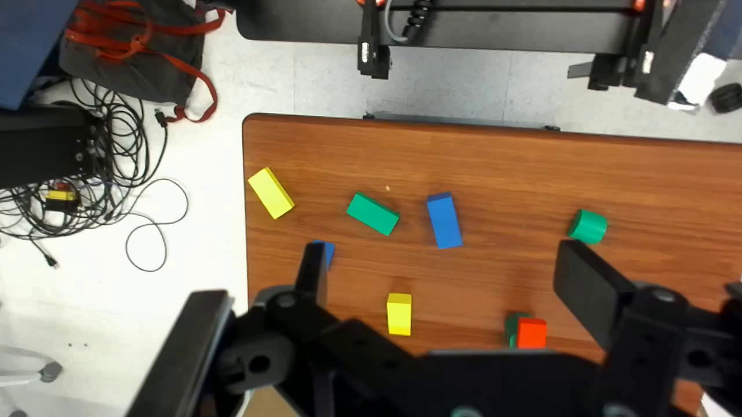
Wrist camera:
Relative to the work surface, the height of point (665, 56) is 4.4 centimetres.
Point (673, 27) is 4.9 centimetres above the work surface.
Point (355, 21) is 2.1 centimetres above the work surface.
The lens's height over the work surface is 51.3 centimetres.
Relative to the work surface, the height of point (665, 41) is 4.4 centimetres.
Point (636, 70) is 3.3 centimetres above the work surface.
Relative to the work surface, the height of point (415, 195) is 0.0 centimetres.
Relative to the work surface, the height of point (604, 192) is 0.0 centimetres.
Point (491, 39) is 2.2 centimetres above the work surface.
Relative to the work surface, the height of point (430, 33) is 2.3 centimetres.
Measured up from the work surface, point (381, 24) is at 3.3 centimetres.
